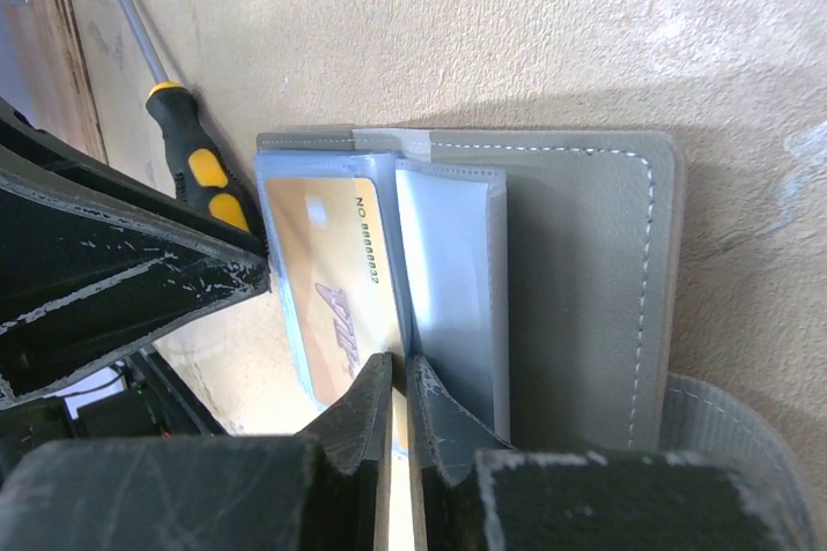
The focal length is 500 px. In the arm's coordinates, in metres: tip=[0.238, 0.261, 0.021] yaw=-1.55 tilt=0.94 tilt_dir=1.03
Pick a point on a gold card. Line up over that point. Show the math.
Gold card: pixel (331, 275)
Spot straight below the gripper: (432, 355)
Offset right in the picture: about -0.024 m
Offset up in the picture: about 0.025 m
Picture right, in the arm's axes = (cos(yaw), sin(yaw)) = (cos(-1.55), sin(-1.55)) = (0.021, -1.000)
Picture up, in the arm's axes = (-sin(yaw), cos(yaw)) = (1.000, 0.021)
Move = offset right * picture right + offset up * picture up = -0.024 * (0.021, -1.000) + 0.025 * (1.000, 0.021) = (0.024, 0.025) m
New position = tip + move = (0.238, 0.261) + (0.024, 0.025) = (0.262, 0.286) m
Distance to move = sqrt(0.024^2 + 0.025^2) = 0.035 m
Lined up before the move (within 0.02 m)? 0.035 >= 0.02, so no
